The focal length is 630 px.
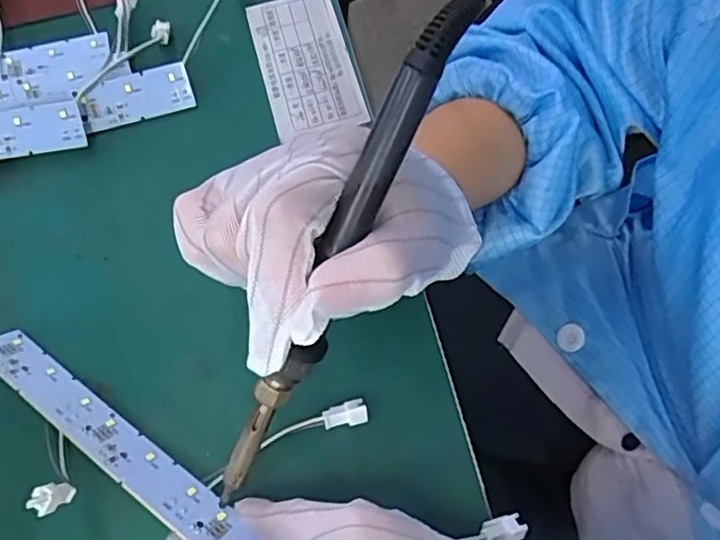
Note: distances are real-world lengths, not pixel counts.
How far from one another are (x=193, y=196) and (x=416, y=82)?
104 mm

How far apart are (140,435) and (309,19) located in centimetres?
25.0

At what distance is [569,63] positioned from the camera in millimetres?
341

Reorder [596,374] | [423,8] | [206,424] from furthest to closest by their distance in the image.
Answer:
[423,8] → [596,374] → [206,424]

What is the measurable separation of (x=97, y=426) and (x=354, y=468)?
11.3 centimetres

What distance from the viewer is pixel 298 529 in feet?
0.764

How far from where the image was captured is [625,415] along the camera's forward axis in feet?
1.361

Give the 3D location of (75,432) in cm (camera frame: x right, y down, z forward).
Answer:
(-12.0, 6.9, 26.4)

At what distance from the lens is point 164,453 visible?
0.884ft

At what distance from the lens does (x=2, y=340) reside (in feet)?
0.953

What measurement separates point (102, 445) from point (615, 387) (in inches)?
12.68

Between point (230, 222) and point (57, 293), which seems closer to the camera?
point (230, 222)

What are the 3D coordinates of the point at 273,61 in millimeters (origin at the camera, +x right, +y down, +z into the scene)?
(-50, -120, 358)

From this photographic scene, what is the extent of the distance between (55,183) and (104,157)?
2.9cm

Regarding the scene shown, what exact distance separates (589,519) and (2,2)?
1.703 ft

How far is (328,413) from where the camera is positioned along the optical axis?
27.7 cm

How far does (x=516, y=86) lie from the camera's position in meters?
0.312

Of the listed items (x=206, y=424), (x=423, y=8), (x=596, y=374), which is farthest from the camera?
(x=423, y=8)

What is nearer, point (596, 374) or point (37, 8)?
point (37, 8)

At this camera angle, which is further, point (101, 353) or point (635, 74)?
point (635, 74)

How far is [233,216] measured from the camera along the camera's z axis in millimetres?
227

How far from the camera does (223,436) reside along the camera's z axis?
11.25 inches

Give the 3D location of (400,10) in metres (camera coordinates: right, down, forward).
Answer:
(0.080, -0.517, 1.255)
